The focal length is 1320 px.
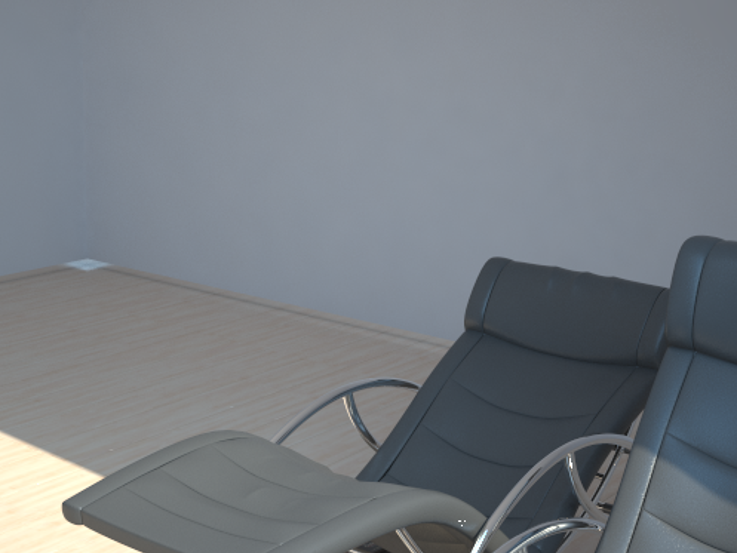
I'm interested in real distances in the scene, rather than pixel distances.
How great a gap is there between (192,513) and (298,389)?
307cm

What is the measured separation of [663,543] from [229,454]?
3.57 feet

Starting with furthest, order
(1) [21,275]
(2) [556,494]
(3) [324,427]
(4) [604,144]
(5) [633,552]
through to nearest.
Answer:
(1) [21,275] → (4) [604,144] → (3) [324,427] → (2) [556,494] → (5) [633,552]

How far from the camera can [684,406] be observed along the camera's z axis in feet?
10.6

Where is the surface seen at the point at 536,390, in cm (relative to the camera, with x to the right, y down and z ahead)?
(52, 36, 411)

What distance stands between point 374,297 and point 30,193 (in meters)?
2.38

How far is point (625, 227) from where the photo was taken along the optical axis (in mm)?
6061

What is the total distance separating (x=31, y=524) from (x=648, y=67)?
10.7 ft

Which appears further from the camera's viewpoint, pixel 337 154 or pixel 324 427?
pixel 337 154

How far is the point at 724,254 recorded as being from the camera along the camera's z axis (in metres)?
3.28

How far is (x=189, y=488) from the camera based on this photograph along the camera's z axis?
10.3ft

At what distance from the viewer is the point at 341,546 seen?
286 centimetres

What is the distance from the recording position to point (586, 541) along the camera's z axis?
4.52 metres

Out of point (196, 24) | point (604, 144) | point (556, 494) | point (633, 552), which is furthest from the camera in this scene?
point (196, 24)

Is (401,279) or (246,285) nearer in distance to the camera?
(401,279)

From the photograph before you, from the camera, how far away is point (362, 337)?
6.95m

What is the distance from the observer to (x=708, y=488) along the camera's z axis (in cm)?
313

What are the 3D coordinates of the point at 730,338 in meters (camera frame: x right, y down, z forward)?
(0.90, 0.15, 3.25)

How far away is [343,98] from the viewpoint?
6951 millimetres

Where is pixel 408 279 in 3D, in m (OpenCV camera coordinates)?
(0.21, 0.01, 6.89)

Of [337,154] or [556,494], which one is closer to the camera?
[556,494]

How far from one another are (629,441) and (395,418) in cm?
200

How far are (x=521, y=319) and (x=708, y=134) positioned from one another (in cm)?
190
